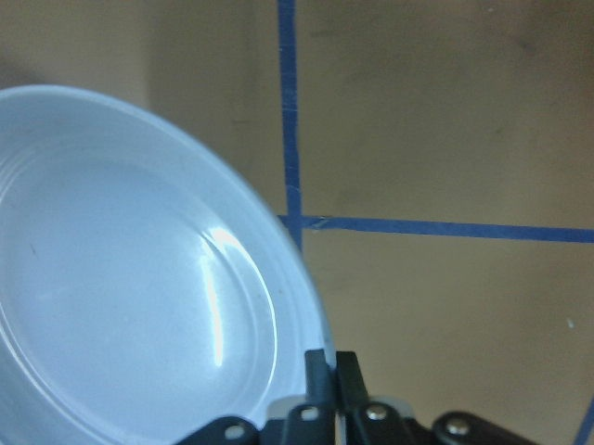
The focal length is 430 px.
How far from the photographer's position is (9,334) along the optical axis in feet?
0.590

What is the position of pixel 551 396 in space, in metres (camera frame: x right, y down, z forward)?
(0.199, 0.135, 0.336)

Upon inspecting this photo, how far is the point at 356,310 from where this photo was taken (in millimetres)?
326

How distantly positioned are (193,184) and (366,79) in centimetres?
15.0

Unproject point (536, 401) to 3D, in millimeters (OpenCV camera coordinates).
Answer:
(190, 142, 341)

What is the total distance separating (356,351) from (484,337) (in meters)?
0.096

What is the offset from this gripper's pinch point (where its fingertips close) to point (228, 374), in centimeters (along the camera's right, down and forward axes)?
(-3.9, -0.1, 0.3)

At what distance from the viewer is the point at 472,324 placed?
31.6 cm

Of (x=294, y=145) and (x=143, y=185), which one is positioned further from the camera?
(x=294, y=145)

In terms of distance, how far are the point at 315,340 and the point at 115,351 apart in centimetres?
9.3

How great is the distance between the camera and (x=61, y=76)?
10.89 inches

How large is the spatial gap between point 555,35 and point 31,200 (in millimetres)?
264

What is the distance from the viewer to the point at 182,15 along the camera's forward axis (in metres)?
0.250

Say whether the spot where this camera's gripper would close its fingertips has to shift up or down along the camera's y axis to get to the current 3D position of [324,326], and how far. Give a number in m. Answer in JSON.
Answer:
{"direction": "up", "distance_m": 0.027}

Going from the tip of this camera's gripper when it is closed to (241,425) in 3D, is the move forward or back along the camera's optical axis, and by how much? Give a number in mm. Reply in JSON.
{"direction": "back", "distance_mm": 54}

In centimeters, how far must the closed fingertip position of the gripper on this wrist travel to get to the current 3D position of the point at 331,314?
17.3

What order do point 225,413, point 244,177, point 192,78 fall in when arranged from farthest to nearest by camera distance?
point 244,177 → point 192,78 → point 225,413

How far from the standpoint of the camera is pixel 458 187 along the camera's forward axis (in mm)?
272

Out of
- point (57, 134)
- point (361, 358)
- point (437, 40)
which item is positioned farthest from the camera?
point (361, 358)

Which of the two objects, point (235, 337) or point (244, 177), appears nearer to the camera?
point (235, 337)

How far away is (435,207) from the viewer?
0.920ft

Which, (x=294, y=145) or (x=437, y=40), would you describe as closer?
(x=437, y=40)

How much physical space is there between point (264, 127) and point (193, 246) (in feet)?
0.453

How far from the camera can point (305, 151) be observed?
27.8 centimetres

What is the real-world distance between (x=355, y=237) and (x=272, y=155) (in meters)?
0.081

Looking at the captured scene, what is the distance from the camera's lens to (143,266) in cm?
16.2

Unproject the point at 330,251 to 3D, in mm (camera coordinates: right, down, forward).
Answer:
(23, 20, 307)
